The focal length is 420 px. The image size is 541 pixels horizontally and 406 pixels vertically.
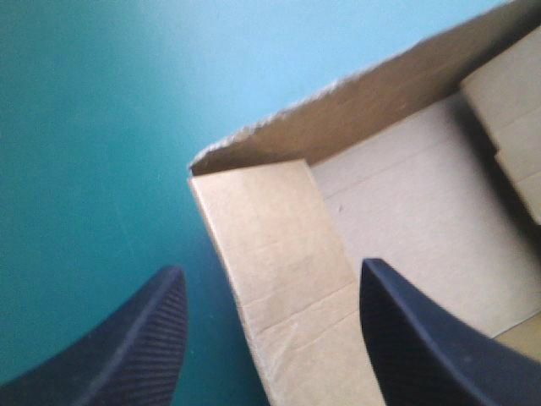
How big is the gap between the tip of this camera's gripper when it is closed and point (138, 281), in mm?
217

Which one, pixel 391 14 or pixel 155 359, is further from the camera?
pixel 391 14

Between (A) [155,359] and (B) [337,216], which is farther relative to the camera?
(B) [337,216]

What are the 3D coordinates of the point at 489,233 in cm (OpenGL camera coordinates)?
(16.6, -3.8, -31.6)

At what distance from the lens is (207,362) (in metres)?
0.296

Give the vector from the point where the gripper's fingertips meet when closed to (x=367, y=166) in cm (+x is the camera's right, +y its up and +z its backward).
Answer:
(7.7, 4.4, -20.9)

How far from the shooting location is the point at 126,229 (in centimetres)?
32.1

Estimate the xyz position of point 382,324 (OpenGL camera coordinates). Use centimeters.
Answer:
(2.7, -3.3, -9.9)

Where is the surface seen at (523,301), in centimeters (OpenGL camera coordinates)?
(18.4, -8.6, -30.3)

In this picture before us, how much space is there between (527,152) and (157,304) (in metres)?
0.289

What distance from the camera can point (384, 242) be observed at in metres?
0.315

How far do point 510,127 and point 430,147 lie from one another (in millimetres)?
56

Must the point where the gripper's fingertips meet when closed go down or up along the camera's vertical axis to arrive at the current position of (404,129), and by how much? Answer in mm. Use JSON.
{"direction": "up", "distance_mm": 74}

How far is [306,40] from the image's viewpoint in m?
0.360

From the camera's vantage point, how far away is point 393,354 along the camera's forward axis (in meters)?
0.093

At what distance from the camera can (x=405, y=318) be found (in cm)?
8.5

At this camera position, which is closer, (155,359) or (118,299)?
(155,359)

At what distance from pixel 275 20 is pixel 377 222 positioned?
0.637 feet

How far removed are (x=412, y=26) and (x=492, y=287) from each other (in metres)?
0.220

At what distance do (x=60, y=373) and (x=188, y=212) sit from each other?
0.838 feet

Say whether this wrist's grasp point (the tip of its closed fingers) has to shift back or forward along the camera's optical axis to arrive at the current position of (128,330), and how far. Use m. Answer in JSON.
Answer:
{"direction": "back", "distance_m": 0.037}

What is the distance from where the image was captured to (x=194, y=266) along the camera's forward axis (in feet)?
1.026

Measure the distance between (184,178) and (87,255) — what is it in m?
0.092

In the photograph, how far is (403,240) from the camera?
0.315 metres

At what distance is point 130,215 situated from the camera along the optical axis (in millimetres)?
323
